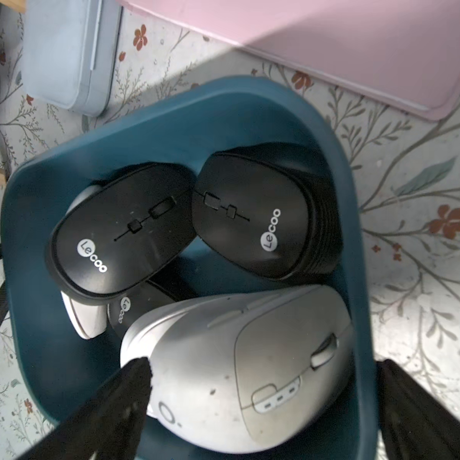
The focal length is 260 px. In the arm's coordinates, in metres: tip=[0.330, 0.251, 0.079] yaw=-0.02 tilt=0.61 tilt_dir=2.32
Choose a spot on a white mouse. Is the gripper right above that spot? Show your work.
White mouse: at (250, 357)
Going straight down, the gripper lands at: (276, 357)
Offset right in the image ≈ -0.010 m
Offset up in the image ≈ 0.000 m
Image right, in the arm's axes = (cos(yaw), sin(yaw)) = (cos(-0.02), sin(-0.02)) = (1.000, -0.020)
Image up, in the arm's axes = (-sin(yaw), cos(yaw)) = (0.020, 1.000)
Move = offset right × image right + offset up × image up = -0.010 × (1.000, -0.020) + 0.000 × (0.020, 1.000) = (-0.010, 0.000) m
New position = tip + move = (0.330, 0.251) + (-0.010, 0.000) = (0.320, 0.251) m
Distance to move = √((-0.010)² + 0.000²) = 0.010 m
Lined up (within 0.02 m)? 0.010 < 0.02, so yes
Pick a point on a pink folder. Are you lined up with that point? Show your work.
Pink folder: at (401, 51)
Going straight down, the gripper lands at: (276, 357)
Offset right in the image ≈ 0.042 m
Offset up in the image ≈ 0.129 m
Image right, in the arm's axes = (cos(yaw), sin(yaw)) = (cos(-0.02), sin(-0.02)) = (1.000, -0.020)
Image up, in the arm's axes = (-sin(yaw), cos(yaw)) = (0.020, 1.000)
Move = offset right × image right + offset up × image up = 0.042 × (1.000, -0.020) + 0.129 × (0.020, 1.000) = (0.045, 0.128) m
New position = tip + move = (0.330, 0.251) + (0.045, 0.128) = (0.375, 0.379) m
Distance to move = √(0.045² + 0.128²) = 0.136 m
Lined up (within 0.02 m)? 0.136 ≥ 0.02, so no
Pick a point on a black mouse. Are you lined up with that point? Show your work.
Black mouse: at (127, 229)
Going straight down, the gripper lands at: (276, 357)
Offset right in the image ≈ -0.099 m
Offset up in the image ≈ 0.045 m
Image right, in the arm's axes = (cos(yaw), sin(yaw)) = (cos(-0.02), sin(-0.02)) = (1.000, -0.020)
Image up, in the arm's axes = (-sin(yaw), cos(yaw)) = (0.020, 1.000)
Move = offset right × image right + offset up × image up = -0.099 × (1.000, -0.020) + 0.045 × (0.020, 1.000) = (-0.098, 0.047) m
New position = tip + move = (0.330, 0.251) + (-0.098, 0.047) = (0.232, 0.298) m
Distance to move = √((-0.098)² + 0.047²) = 0.109 m
Lined up (within 0.02 m)? 0.109 ≥ 0.02, so no
